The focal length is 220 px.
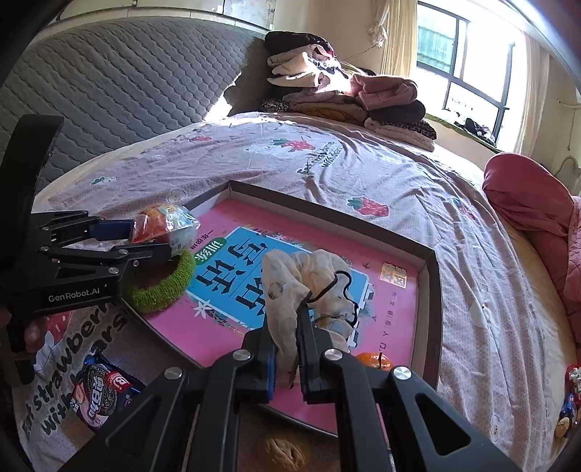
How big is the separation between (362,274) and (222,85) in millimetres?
1089

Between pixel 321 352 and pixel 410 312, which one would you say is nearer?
pixel 321 352

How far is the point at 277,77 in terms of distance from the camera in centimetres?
97.1

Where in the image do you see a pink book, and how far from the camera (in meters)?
[395,312], 0.195 meters

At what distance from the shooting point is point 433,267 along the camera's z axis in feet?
0.711

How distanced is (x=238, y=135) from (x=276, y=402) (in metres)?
0.644

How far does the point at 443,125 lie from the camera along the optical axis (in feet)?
5.800

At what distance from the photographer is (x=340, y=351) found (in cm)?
7.7

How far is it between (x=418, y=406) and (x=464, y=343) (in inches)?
7.43

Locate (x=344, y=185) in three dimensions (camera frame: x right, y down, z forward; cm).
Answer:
(10.3, -12.8, 39.1)

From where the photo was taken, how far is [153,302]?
0.161 m

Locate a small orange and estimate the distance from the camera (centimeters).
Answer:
[374, 361], 12.6 centimeters

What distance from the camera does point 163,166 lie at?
40.2 cm

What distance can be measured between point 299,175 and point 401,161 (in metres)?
0.364

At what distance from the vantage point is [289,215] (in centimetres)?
29.5

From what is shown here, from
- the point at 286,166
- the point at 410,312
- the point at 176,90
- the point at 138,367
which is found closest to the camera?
the point at 138,367

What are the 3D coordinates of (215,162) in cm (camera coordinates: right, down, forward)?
(-15.2, -19.3, 42.1)

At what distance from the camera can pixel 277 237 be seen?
0.264 meters

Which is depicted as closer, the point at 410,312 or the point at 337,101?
the point at 410,312
